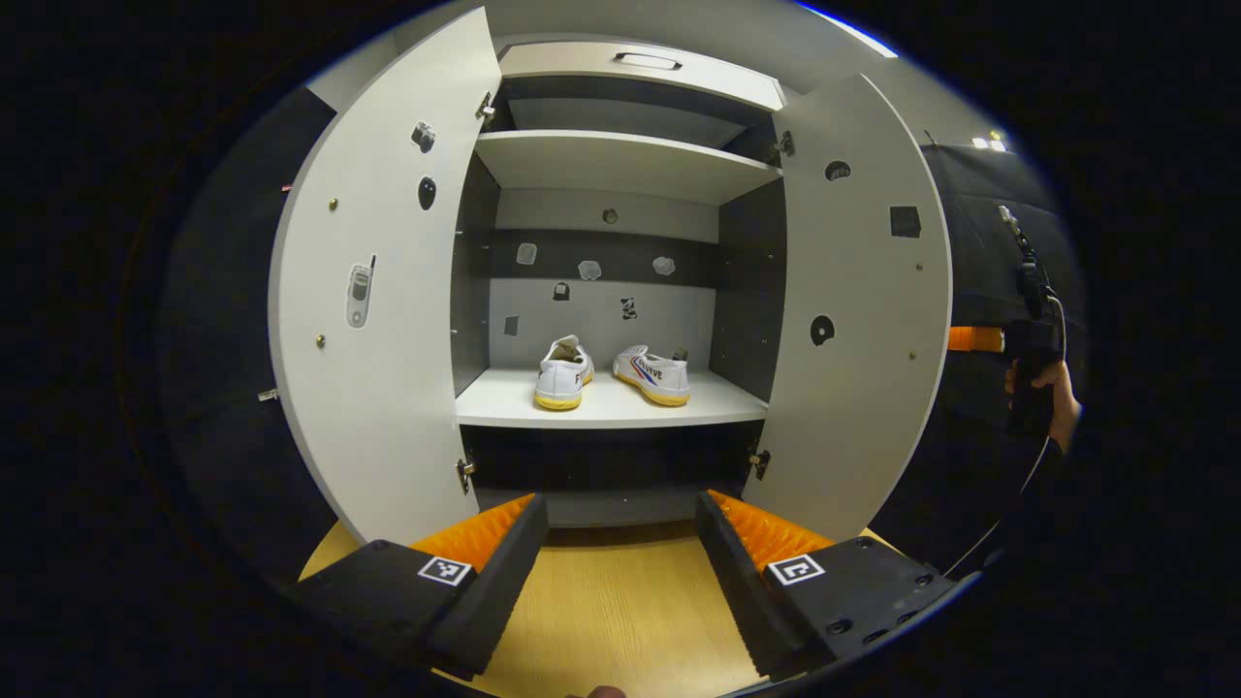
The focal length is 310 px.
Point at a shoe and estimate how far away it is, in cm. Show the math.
Location: (566, 369)
Edges: (541, 362), (584, 384)
Apparent size = sqrt((584 - 541)^2 + (384 - 362)^2) = 48 px
Actual size: about 6.9 cm
Distance from the camera = focal length * actual size / apparent size = 310 * 6.9 / 48 = 44.6 cm
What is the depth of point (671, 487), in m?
0.498
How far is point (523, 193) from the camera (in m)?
0.566
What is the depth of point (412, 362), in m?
0.253
